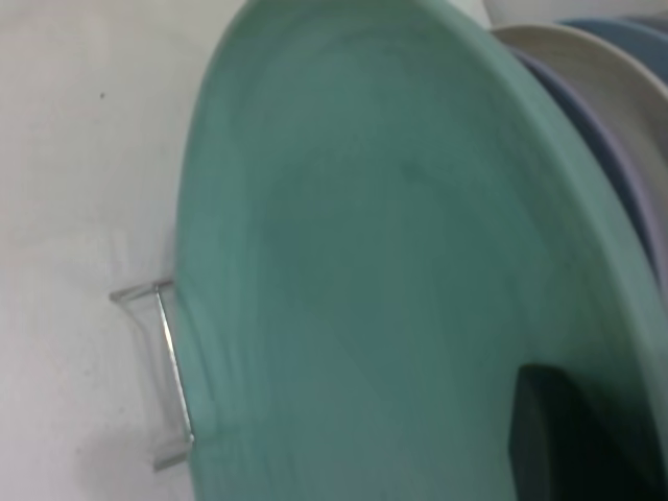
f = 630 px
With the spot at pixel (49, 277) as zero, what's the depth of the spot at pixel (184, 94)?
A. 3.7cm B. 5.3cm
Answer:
B. 5.3cm
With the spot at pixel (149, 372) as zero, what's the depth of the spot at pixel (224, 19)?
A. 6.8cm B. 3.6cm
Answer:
A. 6.8cm
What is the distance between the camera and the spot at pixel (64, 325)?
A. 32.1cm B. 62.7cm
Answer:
A. 32.1cm
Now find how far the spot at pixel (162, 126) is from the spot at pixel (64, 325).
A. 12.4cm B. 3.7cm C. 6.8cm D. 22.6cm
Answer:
A. 12.4cm
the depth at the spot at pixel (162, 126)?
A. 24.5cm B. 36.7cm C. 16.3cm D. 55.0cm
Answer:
B. 36.7cm
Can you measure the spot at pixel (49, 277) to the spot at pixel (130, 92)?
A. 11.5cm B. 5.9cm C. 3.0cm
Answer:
A. 11.5cm
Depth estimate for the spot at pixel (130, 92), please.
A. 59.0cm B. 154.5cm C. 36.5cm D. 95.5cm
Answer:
C. 36.5cm
